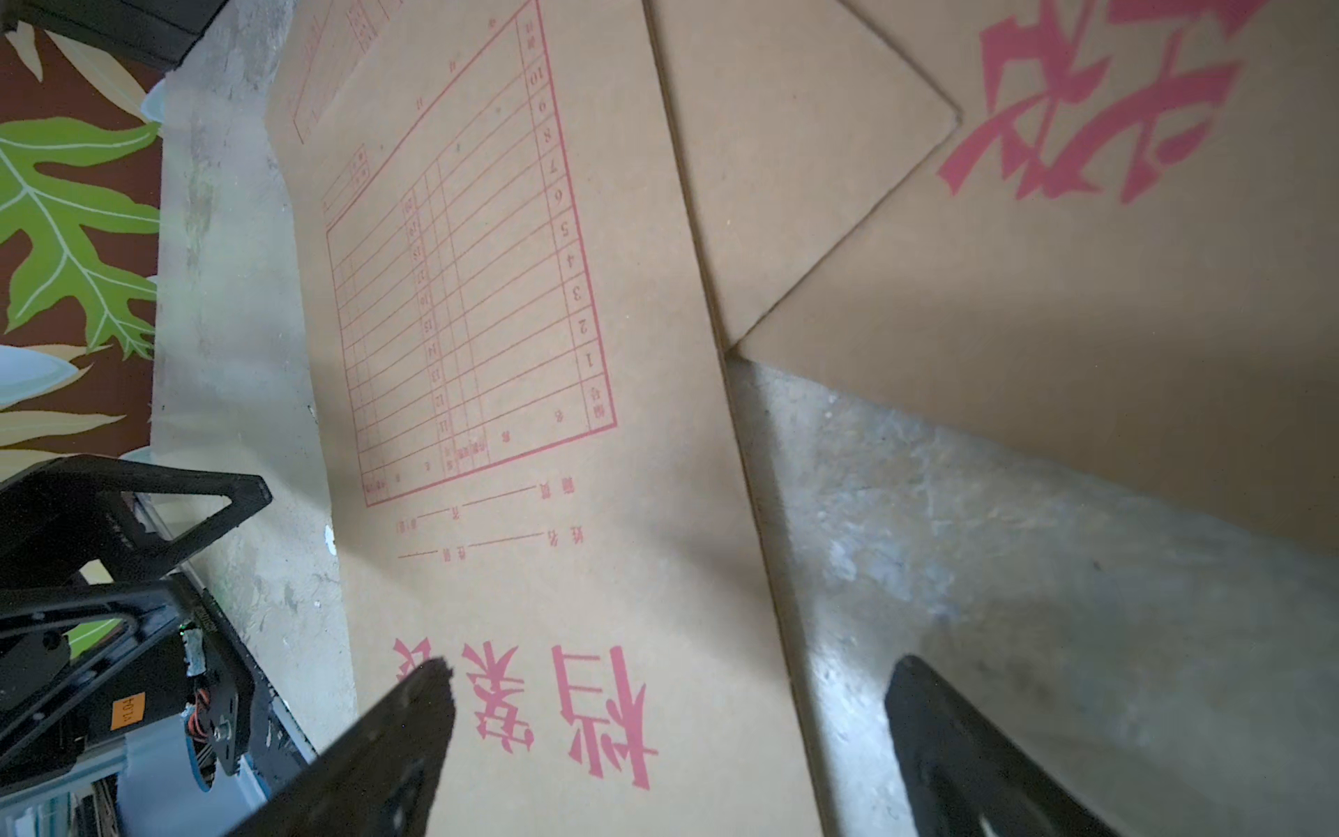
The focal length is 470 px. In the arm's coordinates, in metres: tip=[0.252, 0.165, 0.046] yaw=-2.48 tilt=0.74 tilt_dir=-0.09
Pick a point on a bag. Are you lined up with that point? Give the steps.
Bag: at (579, 450)
Where the gripper would land if lowered straight down: (742, 626)
Gap right in the picture ≈ -0.056 m
Gap up in the picture ≈ 0.042 m
Picture right, in the arm's axes = (cos(yaw), sin(yaw)) = (cos(-2.48), sin(-2.48)) = (-0.789, -0.614)
Picture up, in the arm's axes = (-sin(yaw), cos(yaw)) = (0.614, -0.789)
Move = gap right · picture right + gap up · picture up = -0.056 · (-0.789, -0.614) + 0.042 · (0.614, -0.789) = (0.070, 0.001) m
New position = tip + move = (0.252, 0.165) + (0.070, 0.001) = (0.322, 0.166) m
Distance to move = √(0.070² + 0.001²) = 0.070 m
Lined up (within 0.02 m)? 0.070 ≥ 0.02, so no
